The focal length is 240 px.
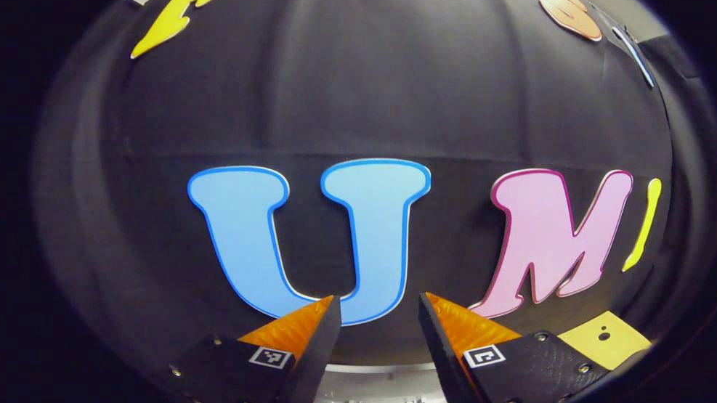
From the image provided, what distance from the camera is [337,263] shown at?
31.8 cm

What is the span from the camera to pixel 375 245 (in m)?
0.30

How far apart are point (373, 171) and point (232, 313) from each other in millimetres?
430

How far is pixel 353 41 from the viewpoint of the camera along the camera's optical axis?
0.801ft

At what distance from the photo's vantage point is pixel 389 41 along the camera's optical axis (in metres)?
0.24

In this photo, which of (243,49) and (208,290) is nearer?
(243,49)

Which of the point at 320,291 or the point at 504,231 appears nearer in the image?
the point at 504,231

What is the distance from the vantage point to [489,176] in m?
0.27

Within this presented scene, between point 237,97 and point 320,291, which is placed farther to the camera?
point 320,291

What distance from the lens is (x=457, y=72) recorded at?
243 millimetres

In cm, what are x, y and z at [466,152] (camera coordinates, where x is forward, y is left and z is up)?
(26.6, -13.7, 7.1)

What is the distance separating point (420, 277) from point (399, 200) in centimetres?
13.6

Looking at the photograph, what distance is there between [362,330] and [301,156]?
0.34 meters

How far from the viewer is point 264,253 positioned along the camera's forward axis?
0.32 meters

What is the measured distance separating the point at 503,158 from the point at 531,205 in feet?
0.30

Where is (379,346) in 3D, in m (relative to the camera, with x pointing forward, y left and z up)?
(0.370, -0.033, -0.323)

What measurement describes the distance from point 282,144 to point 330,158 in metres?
0.07

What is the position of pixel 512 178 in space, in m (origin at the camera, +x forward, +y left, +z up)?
(0.263, -0.207, 0.033)

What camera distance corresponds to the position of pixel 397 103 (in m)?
0.26

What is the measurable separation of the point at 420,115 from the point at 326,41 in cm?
17.7

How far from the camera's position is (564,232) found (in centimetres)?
26.6
